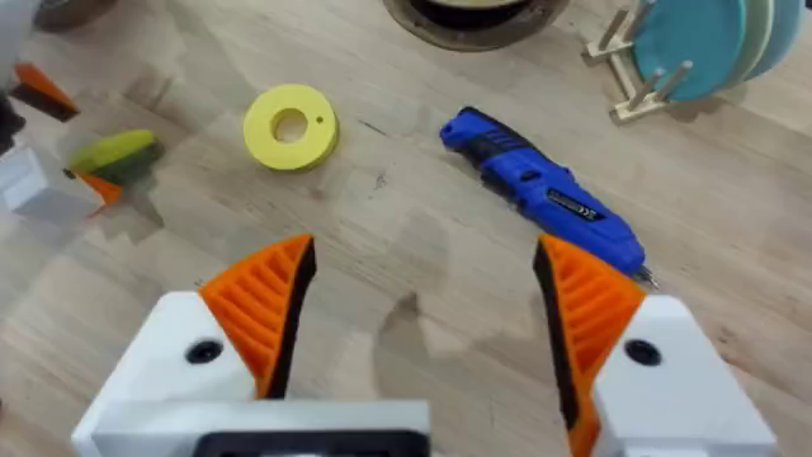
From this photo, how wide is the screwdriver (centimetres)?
around 5.4 cm
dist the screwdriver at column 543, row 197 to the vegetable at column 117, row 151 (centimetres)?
around 38.9 cm
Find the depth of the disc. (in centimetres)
around 45.7 cm
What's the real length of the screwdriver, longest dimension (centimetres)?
around 20.4 cm
